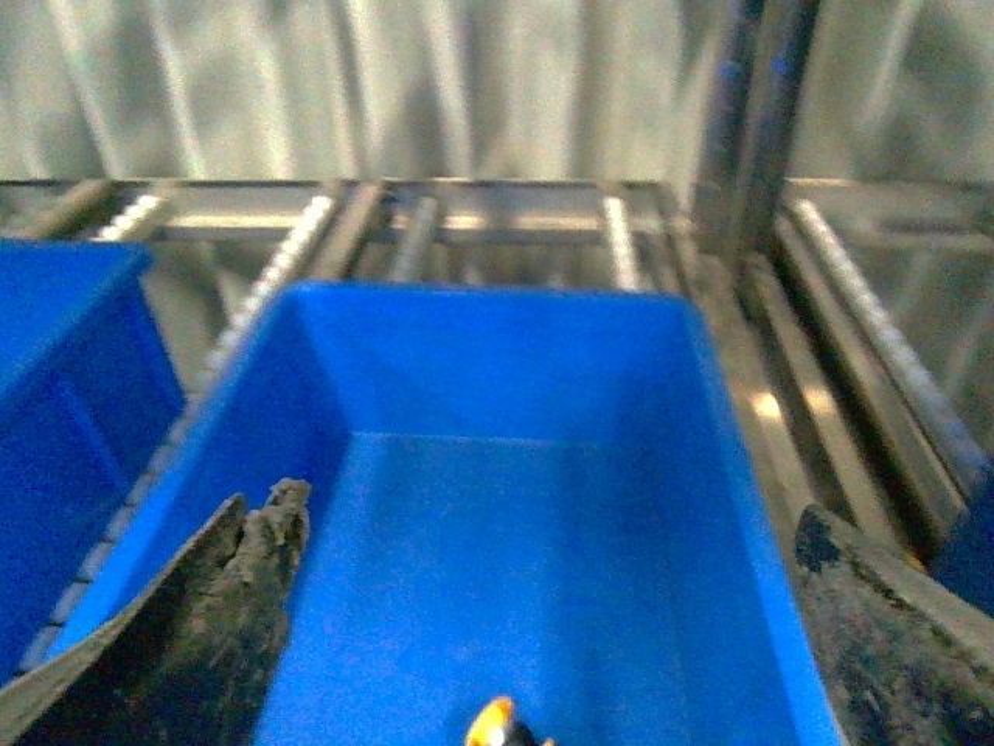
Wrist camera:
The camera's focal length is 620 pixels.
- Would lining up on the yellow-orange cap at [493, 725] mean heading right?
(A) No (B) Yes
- (A)
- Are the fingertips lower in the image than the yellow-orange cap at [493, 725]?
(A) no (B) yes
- (A)
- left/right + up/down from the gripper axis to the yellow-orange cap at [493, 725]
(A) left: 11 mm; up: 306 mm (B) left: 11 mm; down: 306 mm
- (B)
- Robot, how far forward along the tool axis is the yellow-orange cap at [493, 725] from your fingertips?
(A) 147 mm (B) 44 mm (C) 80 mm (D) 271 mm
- (A)
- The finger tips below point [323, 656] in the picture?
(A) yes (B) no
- (B)
